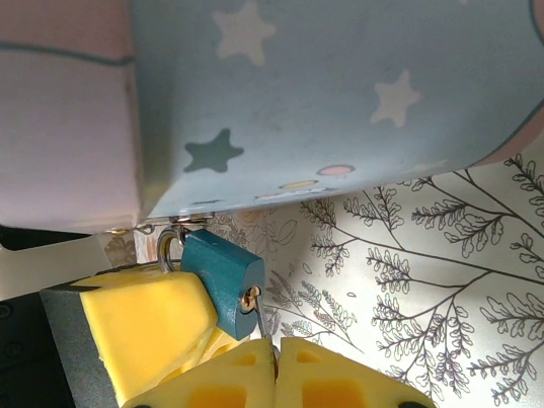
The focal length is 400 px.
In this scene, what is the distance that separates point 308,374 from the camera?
0.07 m

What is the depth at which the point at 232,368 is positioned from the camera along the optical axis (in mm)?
76

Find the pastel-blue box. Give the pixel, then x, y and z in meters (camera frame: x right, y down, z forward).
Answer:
(346, 77), at (0.009, -0.016, 0.050)

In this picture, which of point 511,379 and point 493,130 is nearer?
point 493,130

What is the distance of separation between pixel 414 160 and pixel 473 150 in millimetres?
11

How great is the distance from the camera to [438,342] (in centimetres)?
10.7

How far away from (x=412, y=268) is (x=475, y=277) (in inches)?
0.79

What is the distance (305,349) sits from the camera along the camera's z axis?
84 mm

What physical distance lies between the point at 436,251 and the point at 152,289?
3.09 inches

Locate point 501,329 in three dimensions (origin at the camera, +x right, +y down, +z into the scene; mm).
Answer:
(53, 29, 90)

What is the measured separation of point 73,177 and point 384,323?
4.21 inches

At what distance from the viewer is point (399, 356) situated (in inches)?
4.74

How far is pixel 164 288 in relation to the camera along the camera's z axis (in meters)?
0.11

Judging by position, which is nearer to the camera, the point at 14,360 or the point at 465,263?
the point at 465,263

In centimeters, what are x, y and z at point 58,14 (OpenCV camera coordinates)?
(-2.0, -1.8, 3.7)

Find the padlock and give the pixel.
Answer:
[225, 279]

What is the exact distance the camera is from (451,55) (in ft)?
0.17

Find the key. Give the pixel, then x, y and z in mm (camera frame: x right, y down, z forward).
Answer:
(259, 321), at (-4, 34, 114)

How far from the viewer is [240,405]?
0.07 meters

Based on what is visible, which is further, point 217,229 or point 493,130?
point 217,229
